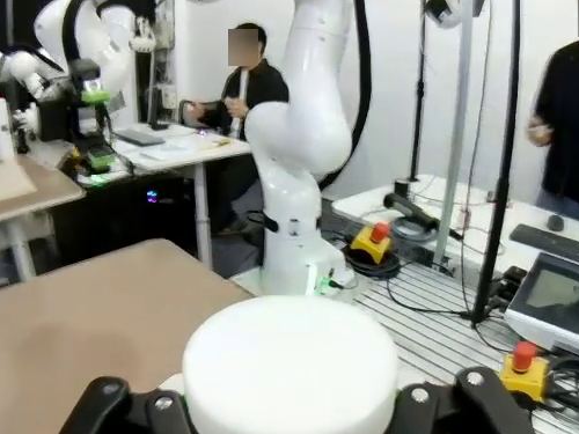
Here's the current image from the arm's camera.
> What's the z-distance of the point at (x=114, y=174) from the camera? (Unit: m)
1.649 m
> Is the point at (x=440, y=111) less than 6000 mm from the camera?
yes
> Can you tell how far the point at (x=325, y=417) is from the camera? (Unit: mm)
81 mm
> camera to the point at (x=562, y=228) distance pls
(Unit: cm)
111.4 cm
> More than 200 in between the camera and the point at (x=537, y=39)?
no
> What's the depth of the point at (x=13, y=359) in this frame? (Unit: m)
0.474 m
